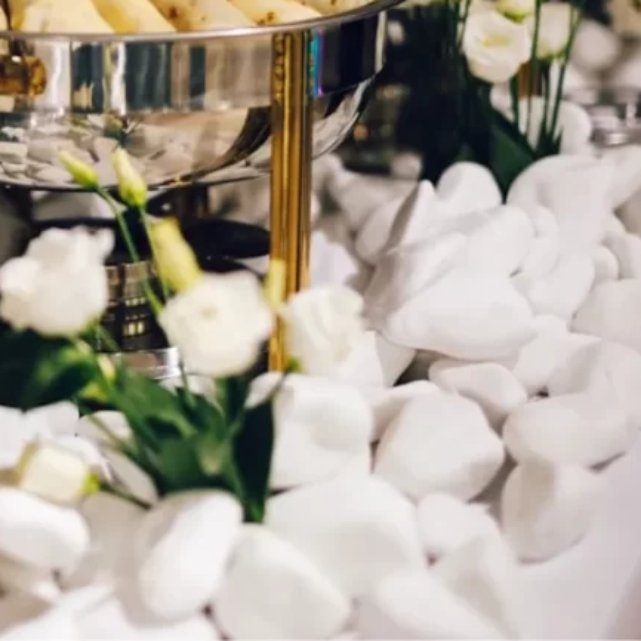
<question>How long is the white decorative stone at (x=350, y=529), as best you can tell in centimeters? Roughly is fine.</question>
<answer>The length of the white decorative stone at (x=350, y=529) is about 9 cm.</answer>
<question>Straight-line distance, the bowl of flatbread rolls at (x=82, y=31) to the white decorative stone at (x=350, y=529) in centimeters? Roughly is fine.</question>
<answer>A string stretched from the bowl of flatbread rolls at (x=82, y=31) to the white decorative stone at (x=350, y=529) would measure 36 cm.</answer>
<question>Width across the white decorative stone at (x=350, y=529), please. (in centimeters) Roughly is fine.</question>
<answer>Side to side, the width of the white decorative stone at (x=350, y=529) is about 6 cm.</answer>
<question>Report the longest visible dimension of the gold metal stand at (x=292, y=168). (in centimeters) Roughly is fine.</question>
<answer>End to end, the gold metal stand at (x=292, y=168) spans about 20 cm.</answer>
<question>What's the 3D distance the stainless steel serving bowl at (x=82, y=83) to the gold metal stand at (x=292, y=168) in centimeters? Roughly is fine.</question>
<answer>The stainless steel serving bowl at (x=82, y=83) and the gold metal stand at (x=292, y=168) sit about 15 cm from each other.</answer>
